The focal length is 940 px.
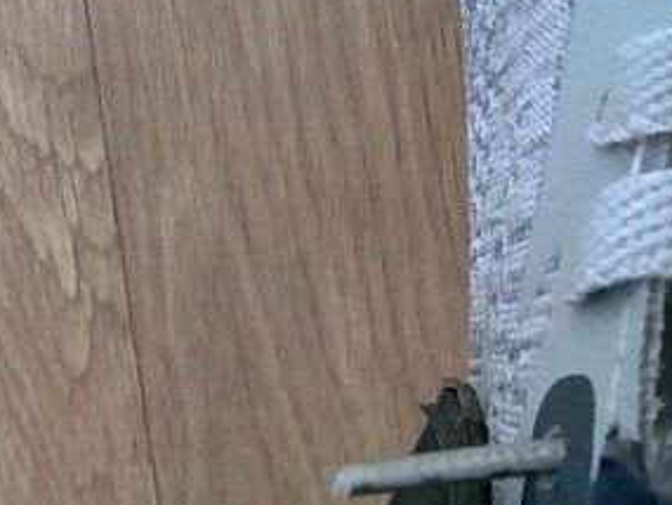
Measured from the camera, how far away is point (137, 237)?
0.191 m

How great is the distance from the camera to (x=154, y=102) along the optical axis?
7.21 inches

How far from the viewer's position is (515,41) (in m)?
0.083

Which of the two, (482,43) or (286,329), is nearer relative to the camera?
(482,43)

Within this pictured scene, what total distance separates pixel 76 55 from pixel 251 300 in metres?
0.059

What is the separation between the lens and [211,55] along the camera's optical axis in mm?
178

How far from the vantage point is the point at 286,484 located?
0.648ft

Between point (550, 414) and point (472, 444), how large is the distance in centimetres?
1.1

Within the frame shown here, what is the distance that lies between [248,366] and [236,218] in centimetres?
3.1

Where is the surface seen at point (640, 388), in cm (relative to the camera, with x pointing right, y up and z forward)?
(2.1, -0.9, 6.4)

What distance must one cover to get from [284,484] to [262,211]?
0.190 ft

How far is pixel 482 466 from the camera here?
0.073 metres

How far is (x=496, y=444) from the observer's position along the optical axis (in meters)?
0.079

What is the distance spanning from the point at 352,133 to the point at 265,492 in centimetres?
7.8

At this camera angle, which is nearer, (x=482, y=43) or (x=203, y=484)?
(x=482, y=43)

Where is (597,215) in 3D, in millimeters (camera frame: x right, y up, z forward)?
(19, 3, 68)

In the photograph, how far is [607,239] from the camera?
0.066 meters

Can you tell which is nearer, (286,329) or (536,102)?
(536,102)

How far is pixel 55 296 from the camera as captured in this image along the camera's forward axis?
19.9cm

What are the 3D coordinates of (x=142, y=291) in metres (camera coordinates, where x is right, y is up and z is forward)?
(-0.039, -0.008, 0.194)

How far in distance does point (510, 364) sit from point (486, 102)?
1.02 inches
